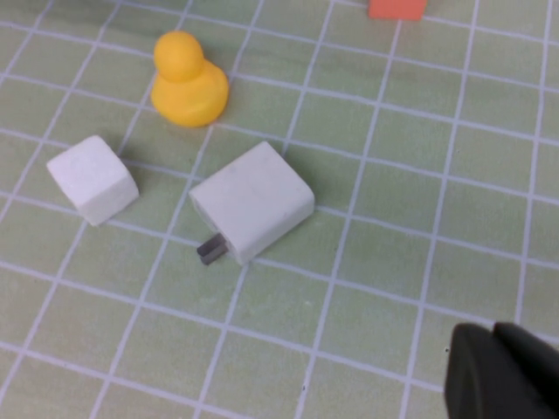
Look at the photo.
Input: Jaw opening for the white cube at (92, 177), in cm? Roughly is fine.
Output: To fit around the white cube at (92, 177), the fingers should spread 3 cm.
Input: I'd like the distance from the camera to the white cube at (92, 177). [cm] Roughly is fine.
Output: The white cube at (92, 177) is at a depth of 29 cm.
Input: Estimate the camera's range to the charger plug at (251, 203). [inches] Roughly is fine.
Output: Along the camera's viewing axis, the charger plug at (251, 203) is 11 in out.
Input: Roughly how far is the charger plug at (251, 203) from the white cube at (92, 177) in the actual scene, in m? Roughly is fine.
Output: The actual distance between the charger plug at (251, 203) and the white cube at (92, 177) is close to 0.09 m.
